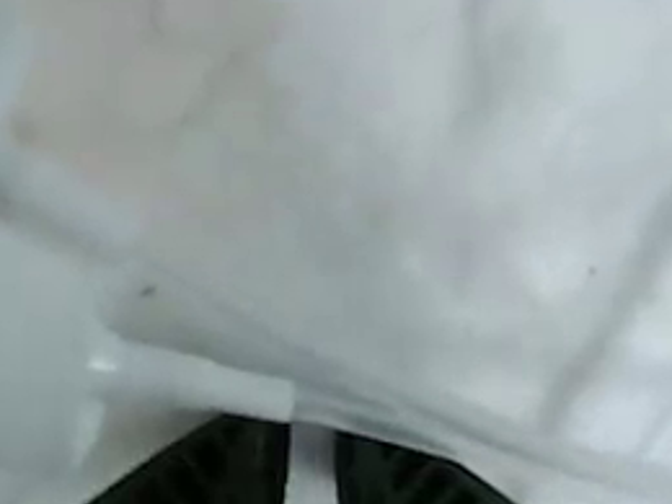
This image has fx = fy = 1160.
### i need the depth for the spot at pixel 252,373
0.127 m

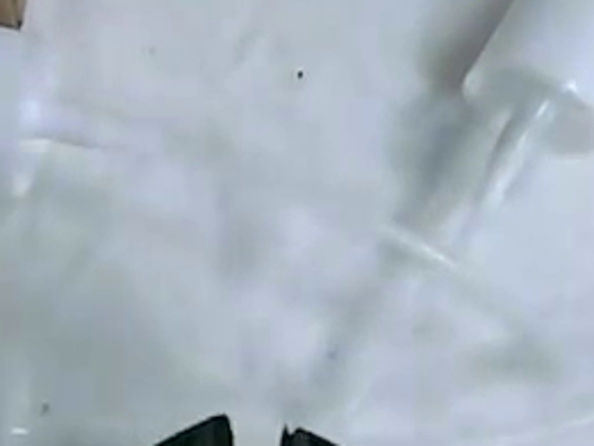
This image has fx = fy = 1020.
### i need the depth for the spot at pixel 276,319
0.160 m

